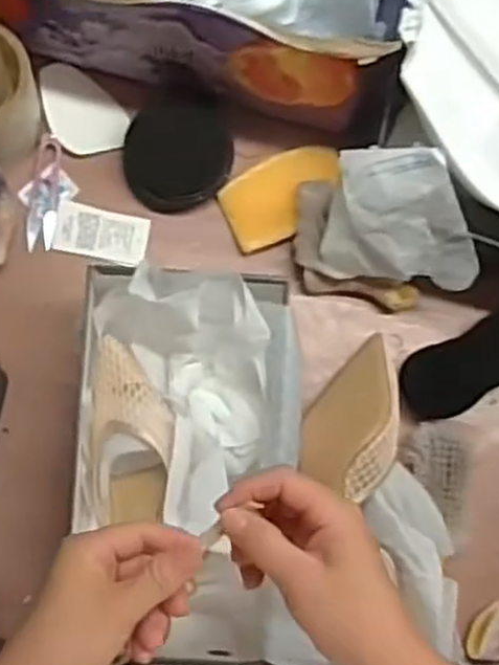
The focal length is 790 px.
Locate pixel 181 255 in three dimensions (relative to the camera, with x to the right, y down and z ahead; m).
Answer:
(-0.061, -0.066, 0.704)

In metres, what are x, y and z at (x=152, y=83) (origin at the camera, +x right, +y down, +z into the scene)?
(-0.086, -0.210, 0.706)

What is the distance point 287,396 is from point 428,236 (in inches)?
6.55

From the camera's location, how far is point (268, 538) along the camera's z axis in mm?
418

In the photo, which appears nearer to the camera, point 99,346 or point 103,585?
point 103,585

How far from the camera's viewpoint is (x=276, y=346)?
608mm

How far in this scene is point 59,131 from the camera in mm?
710

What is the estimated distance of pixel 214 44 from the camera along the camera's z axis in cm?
63.3

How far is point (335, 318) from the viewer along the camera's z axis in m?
0.70

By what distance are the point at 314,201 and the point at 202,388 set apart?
19.0 centimetres

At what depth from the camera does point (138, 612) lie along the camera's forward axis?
402mm

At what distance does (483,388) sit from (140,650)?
0.39 metres

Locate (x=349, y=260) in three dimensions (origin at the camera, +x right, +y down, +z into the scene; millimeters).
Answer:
(80, -56, 673)

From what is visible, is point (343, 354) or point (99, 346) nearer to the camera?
point (99, 346)

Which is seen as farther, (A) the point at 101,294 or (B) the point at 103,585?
(A) the point at 101,294

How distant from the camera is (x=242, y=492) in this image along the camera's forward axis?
1.411ft

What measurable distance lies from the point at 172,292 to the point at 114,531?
220 mm

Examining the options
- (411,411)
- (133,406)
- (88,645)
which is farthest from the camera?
(411,411)

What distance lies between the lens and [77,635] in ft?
1.27

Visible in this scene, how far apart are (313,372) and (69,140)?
0.29 m

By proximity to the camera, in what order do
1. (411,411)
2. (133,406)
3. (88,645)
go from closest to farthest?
(88,645)
(133,406)
(411,411)

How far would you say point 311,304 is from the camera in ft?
2.32

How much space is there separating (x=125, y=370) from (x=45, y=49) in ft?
0.95
